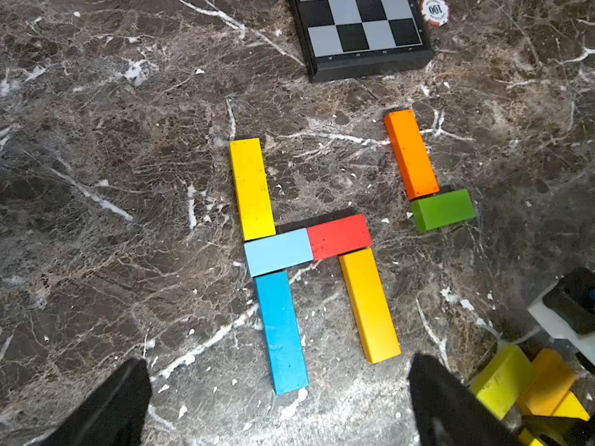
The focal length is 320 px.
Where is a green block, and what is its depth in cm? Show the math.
Pixel: (444, 209)
Endpoints: (413, 217), (471, 201)
Size in pixels = √((471 - 413)² + (217 - 201)²) = 60 px
True size ≈ 6.5 cm
Depth = focal length · true size / size in pixels = 320 · 6.5 / 60 = 34.7 cm
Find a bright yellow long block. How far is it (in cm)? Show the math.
Pixel: (357, 263)
Endpoints: (352, 311), (386, 301)
Size in pixels = √((386 - 352)² + (311 - 301)²) = 35 px
True size ≈ 3.3 cm
Depth = focal length · true size / size in pixels = 320 · 3.3 / 35 = 30.2 cm
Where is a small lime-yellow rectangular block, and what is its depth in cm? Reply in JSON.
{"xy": [498, 384], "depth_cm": 29.6}
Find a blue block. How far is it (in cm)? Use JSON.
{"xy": [274, 297], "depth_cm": 28.3}
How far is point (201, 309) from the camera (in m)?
0.285
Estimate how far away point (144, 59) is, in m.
0.333
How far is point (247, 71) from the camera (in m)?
0.349
